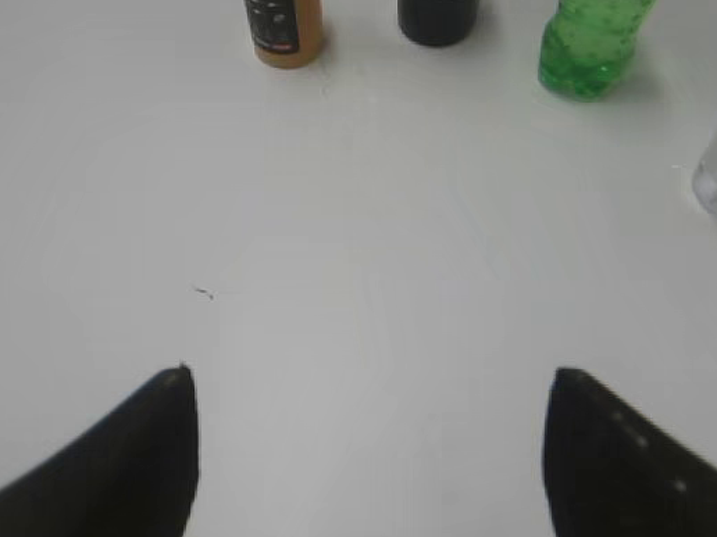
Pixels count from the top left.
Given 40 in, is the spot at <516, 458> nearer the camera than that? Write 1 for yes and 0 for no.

1

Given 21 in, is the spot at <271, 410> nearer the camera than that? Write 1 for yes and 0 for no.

1

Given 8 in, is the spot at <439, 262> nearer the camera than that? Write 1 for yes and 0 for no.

0

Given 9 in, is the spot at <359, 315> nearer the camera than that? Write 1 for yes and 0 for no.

0

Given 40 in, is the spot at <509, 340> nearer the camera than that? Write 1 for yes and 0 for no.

1

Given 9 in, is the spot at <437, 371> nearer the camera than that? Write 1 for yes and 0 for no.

0

